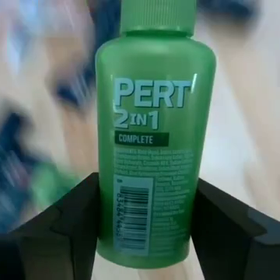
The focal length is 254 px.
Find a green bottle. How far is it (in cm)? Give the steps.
Pixel: (154, 133)
Edge pixels: (99, 134), (204, 134)
Span in pixels = 204 − 99 = 105 px
Actual span ≈ 3.4 cm
Depth = focal length × actual span ÷ span in pixels = 254 × 3.4 ÷ 105 = 8.2 cm
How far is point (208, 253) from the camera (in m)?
0.08
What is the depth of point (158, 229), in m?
0.08
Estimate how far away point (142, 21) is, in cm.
7.4
